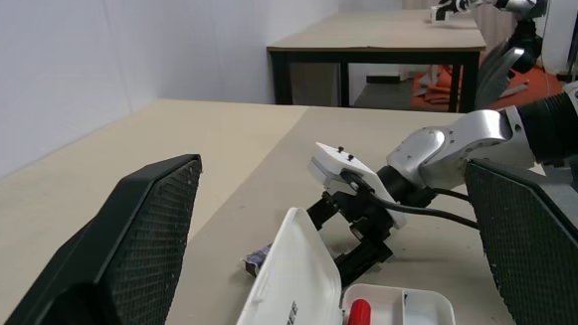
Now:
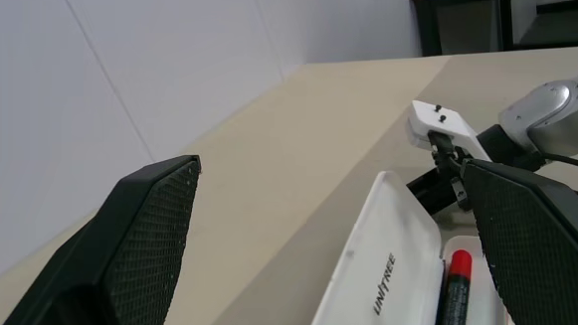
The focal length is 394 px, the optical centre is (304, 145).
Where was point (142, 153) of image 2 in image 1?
out of view
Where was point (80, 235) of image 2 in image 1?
on the gripper
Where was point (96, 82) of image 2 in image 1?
out of view
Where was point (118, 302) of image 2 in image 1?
on the gripper
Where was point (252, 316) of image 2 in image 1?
out of view
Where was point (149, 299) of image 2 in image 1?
on the gripper
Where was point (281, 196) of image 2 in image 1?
hidden
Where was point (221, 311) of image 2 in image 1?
out of view
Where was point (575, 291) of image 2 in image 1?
on the gripper
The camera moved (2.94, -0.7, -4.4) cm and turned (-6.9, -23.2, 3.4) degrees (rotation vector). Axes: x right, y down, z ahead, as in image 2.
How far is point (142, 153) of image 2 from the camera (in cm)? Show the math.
Same point in image 1: out of view, so can't triangulate
Depth ~ 65.8 cm
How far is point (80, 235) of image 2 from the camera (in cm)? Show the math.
Same point in image 1: it moves with the camera, so can't triangulate
Depth ~ 6.5 cm
